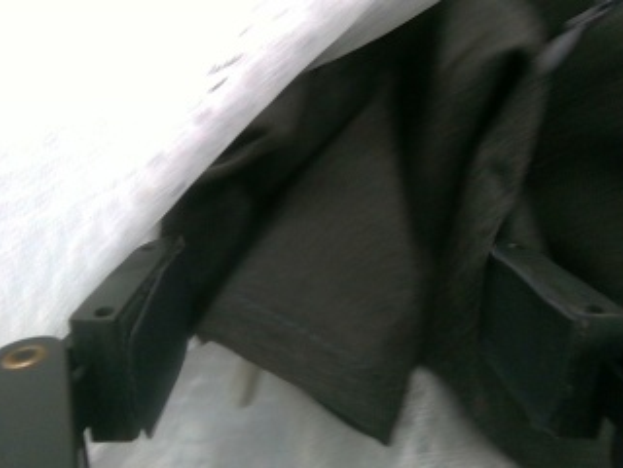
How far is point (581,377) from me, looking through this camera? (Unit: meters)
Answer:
In camera coordinates, point (581,377) has a depth of 0.074 m.
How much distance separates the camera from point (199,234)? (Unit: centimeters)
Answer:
The range from the camera to point (199,234) is 12.3 cm.
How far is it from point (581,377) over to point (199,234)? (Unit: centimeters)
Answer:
As the crow flies, point (581,377) to point (199,234) is 9.6 cm.
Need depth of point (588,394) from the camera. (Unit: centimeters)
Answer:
The distance between the lens and point (588,394) is 7.4 cm.
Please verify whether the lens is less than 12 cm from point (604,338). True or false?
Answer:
True.
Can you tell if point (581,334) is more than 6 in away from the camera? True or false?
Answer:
False.
